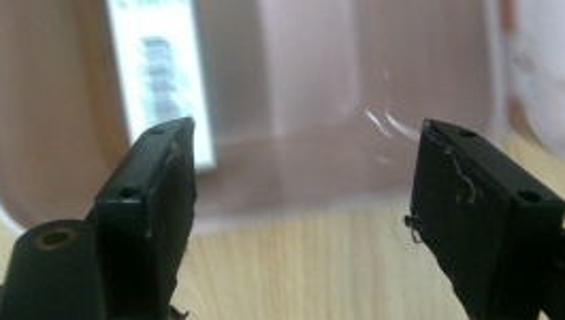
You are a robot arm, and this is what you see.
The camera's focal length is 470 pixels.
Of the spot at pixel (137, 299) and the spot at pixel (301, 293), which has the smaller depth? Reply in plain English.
Between the spot at pixel (137, 299) and the spot at pixel (301, 293), the one closer to the camera is the spot at pixel (137, 299).
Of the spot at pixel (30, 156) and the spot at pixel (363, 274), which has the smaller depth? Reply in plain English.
Between the spot at pixel (30, 156) and the spot at pixel (363, 274), the one closer to the camera is the spot at pixel (30, 156).
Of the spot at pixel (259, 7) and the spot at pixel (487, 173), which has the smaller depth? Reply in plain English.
Between the spot at pixel (259, 7) and the spot at pixel (487, 173), the one closer to the camera is the spot at pixel (487, 173).
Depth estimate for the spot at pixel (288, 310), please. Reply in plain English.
The z-distance from the camera to the spot at pixel (288, 310) is 288 millimetres.
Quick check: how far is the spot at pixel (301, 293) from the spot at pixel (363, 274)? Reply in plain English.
From the spot at pixel (301, 293) to the spot at pixel (363, 274) it is 39 millimetres.
